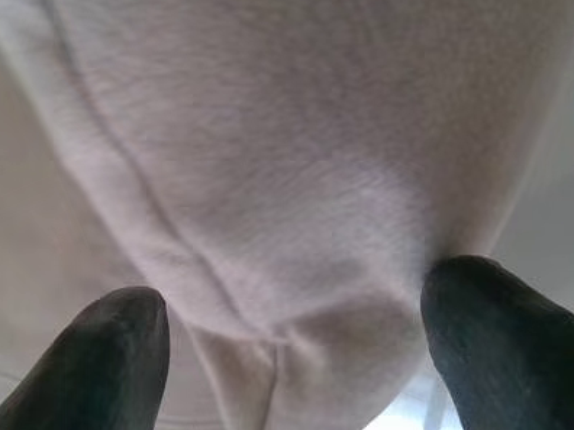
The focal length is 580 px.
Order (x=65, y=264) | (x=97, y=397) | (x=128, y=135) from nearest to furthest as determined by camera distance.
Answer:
(x=97, y=397) → (x=128, y=135) → (x=65, y=264)

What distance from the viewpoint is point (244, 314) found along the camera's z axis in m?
0.113

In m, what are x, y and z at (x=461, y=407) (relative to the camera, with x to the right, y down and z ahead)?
(0.028, 0.031, 0.094)

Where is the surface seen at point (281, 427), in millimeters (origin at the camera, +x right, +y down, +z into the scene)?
(-1, 51, 138)

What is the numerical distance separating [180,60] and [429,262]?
0.166 feet

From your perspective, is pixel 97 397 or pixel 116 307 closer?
pixel 97 397

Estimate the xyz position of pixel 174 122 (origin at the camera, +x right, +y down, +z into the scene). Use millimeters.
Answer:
(-16, -13, 82)

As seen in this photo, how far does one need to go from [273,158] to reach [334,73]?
0.050 feet

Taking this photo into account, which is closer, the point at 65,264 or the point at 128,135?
the point at 128,135

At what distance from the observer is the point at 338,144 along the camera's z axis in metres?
0.086

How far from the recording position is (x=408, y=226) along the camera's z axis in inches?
3.68

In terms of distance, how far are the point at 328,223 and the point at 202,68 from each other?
3.2cm

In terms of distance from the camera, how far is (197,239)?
0.330ft

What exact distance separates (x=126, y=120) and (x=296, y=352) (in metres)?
0.060

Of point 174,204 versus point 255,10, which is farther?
point 174,204

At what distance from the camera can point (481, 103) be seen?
9.0cm

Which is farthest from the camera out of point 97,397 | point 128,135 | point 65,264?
point 65,264

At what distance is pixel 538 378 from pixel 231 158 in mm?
50

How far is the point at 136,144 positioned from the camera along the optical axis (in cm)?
8.7

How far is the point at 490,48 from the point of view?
0.283ft

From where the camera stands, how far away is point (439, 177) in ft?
0.301

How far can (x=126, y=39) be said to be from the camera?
0.074 metres

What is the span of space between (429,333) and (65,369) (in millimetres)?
54
